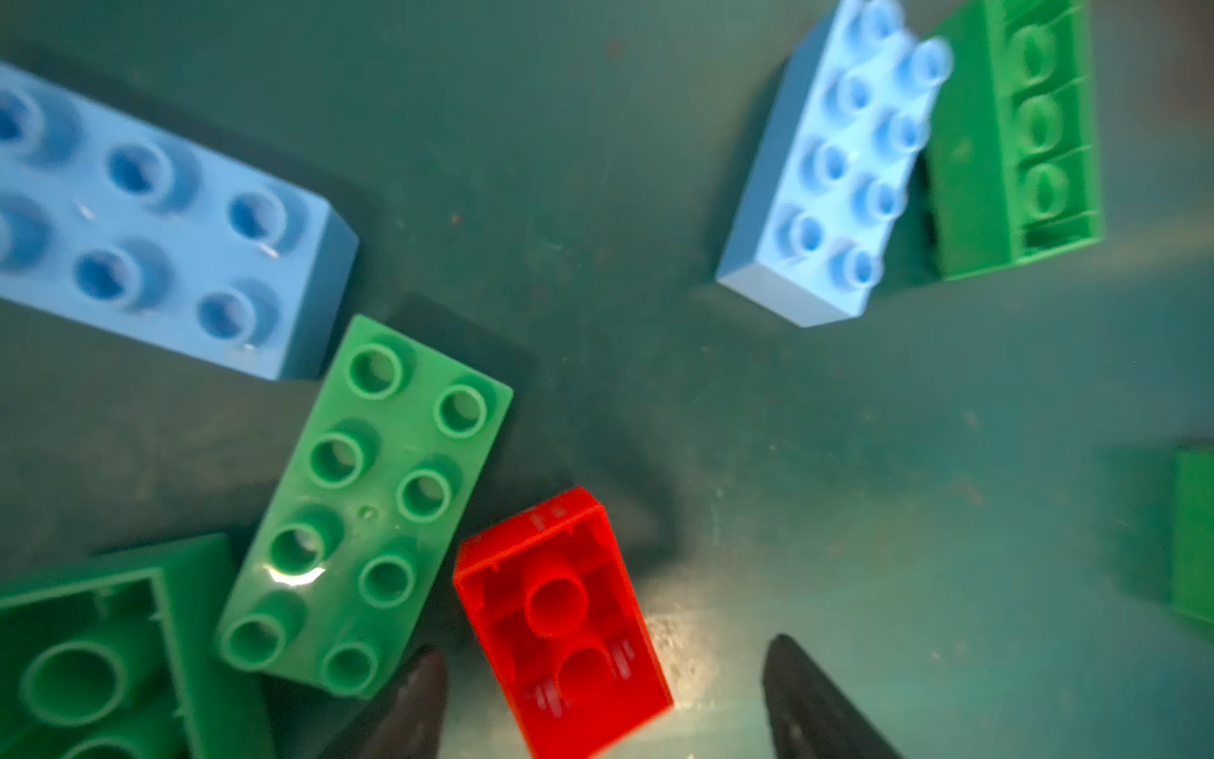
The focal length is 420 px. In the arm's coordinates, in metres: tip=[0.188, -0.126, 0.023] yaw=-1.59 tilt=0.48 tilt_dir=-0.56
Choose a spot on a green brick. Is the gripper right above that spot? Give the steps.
Green brick: pixel (368, 506)
Spot straight below the gripper: (592, 659)
Gap right in the picture ≈ -0.044 m
Gap up in the picture ≈ 0.036 m
Picture right, in the arm's axes = (cos(yaw), sin(yaw)) = (cos(-1.59), sin(-1.59)) = (-0.019, -1.000)
Picture up, in the arm's axes = (-sin(yaw), cos(yaw)) = (1.000, -0.019)
Move = gap right · picture right + gap up · picture up = -0.044 · (-0.019, -1.000) + 0.036 · (1.000, -0.019) = (0.037, 0.043) m
New position = tip + move = (0.188, -0.126) + (0.037, 0.043) = (0.225, -0.083) m
Length of the move = √(0.037² + 0.043²) = 0.057 m
Lined up (within 0.02 m)? 0.057 ≥ 0.02, so no
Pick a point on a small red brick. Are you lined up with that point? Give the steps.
Small red brick: pixel (564, 625)
Spot straight below the gripper: (592, 659)
Gap right in the picture ≈ -0.007 m
Gap up in the picture ≈ 0.011 m
Picture right, in the arm's axes = (cos(yaw), sin(yaw)) = (cos(-1.59), sin(-1.59)) = (-0.019, -1.000)
Picture up, in the arm's axes = (-sin(yaw), cos(yaw)) = (1.000, -0.019)
Move = gap right · picture right + gap up · picture up = -0.007 · (-0.019, -1.000) + 0.011 · (1.000, -0.019) = (0.011, 0.007) m
New position = tip + move = (0.188, -0.126) + (0.011, 0.007) = (0.199, -0.119) m
Length of the move = √(0.011² + 0.007²) = 0.013 m
Lined up (within 0.02 m)? 0.013 < 0.02, so yes
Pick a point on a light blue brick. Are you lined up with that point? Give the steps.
Light blue brick: pixel (151, 216)
Spot straight below the gripper: (592, 659)
Gap right in the picture ≈ -0.075 m
Gap up in the picture ≈ 0.083 m
Picture right, in the arm's axes = (cos(yaw), sin(yaw)) = (cos(-1.59), sin(-1.59)) = (-0.019, -1.000)
Picture up, in the arm's axes = (-sin(yaw), cos(yaw)) = (1.000, -0.019)
Move = gap right · picture right + gap up · picture up = -0.075 · (-0.019, -1.000) + 0.083 · (1.000, -0.019) = (0.084, 0.073) m
New position = tip + move = (0.188, -0.126) + (0.084, 0.073) = (0.272, -0.053) m
Length of the move = √(0.084² + 0.073²) = 0.111 m
Lined up (within 0.02 m)? 0.111 ≥ 0.02, so no
